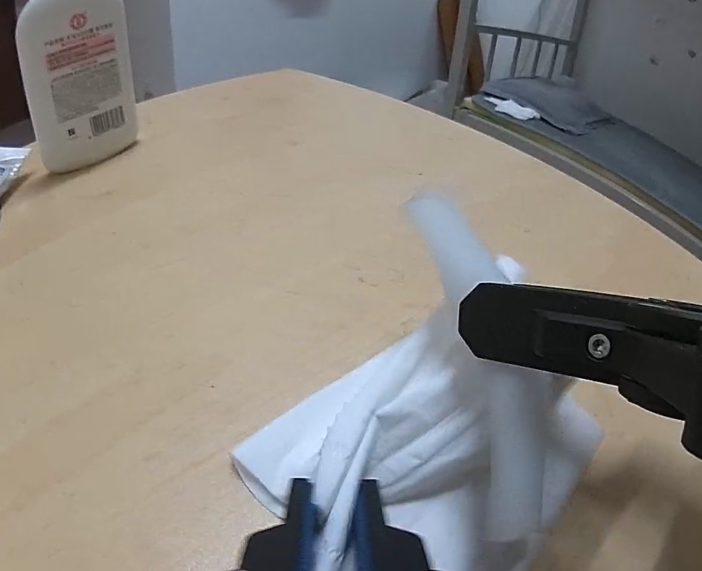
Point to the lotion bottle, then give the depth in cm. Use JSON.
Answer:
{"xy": [79, 74], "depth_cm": 25.1}

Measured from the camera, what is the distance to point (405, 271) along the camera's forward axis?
8.31 inches

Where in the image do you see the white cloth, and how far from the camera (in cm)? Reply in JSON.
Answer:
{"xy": [424, 444], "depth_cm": 12.6}

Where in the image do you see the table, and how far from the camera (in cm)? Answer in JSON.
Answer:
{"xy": [105, 342], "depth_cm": 16.4}

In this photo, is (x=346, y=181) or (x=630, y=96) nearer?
(x=346, y=181)

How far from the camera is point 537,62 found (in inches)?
66.38

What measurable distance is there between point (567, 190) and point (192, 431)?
306 millimetres

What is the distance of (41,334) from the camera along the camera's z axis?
164 mm

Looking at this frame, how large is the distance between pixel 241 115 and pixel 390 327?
0.279 meters

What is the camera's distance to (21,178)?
0.289m

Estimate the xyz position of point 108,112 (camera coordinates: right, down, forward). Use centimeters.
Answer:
(-17.1, -13.4, 28.4)

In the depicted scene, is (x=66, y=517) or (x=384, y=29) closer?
(x=66, y=517)

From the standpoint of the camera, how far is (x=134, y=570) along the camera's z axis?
0.098m

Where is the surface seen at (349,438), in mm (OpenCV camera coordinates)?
(0, 40, 117)

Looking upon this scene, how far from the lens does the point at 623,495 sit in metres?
0.128

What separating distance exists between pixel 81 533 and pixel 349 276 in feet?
0.486

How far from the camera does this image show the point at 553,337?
3.58 inches

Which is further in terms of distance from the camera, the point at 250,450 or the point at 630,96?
the point at 630,96

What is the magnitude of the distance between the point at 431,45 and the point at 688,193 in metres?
1.442

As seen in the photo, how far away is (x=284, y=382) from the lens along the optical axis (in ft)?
0.509
